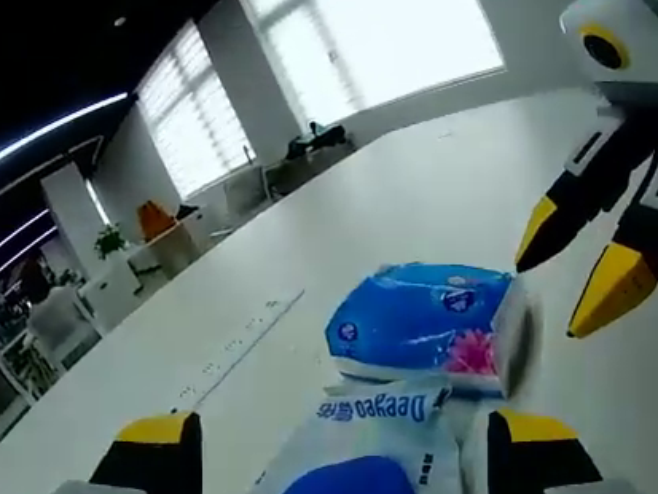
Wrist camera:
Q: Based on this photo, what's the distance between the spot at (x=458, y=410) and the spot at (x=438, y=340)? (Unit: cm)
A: 5.0 cm
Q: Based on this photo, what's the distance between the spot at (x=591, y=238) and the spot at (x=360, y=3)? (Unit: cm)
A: 258.0 cm
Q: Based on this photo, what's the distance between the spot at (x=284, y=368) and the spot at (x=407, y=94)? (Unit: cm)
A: 239.4 cm
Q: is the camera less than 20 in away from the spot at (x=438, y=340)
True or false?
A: true
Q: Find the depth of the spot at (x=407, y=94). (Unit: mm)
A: 2265 mm
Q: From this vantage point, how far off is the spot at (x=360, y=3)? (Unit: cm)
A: 206.8 cm
